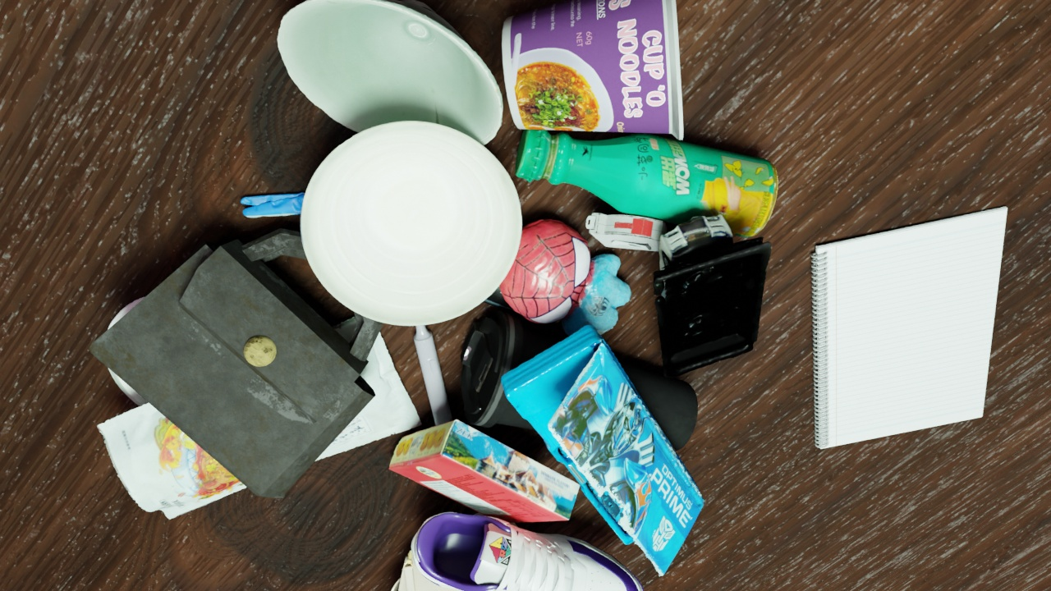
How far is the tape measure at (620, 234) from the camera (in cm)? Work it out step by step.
Opposite edges: (584, 224), (663, 232)
Real size parallel to the image plane: about 6.8 cm
Size in pixels = sqrt((663 - 584)^2 + (232 - 224)^2) = 79 px
Focal length: about 750 px
Distance from the camera = focal length * real size / size in pixels = 750 * 6.8 / 79 = 64.6 cm
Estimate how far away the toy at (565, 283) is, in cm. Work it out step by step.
Opposite edges: (516, 254), (629, 300)
Real size parallel to the image plane: about 10.9 cm
Size in pixels = sqrt((629 - 516)^2 + (300 - 254)^2) = 122 px
Distance from the camera = focal length * real size / size in pixels = 750 * 10.9 / 122 = 67.0 cm
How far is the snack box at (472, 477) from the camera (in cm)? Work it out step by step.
Opposite edges: (401, 437), (569, 518)
Real size parallel to the image plane: about 18.4 cm
Size in pixels = sqrt((569 - 401)^2 + (518 - 437)^2) = 187 px
Distance from the camera = focal length * real size / size in pixels = 750 * 18.4 / 187 = 73.8 cm
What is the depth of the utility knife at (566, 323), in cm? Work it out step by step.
Opposite edges: (485, 302), (618, 312)
Real size parallel to the image plane: about 12.4 cm
Size in pixels = sqrt((618 - 485)^2 + (312 - 302)^2) = 133 px
Distance from the camera = focal length * real size / size in pixels = 750 * 12.4 / 133 = 69.9 cm
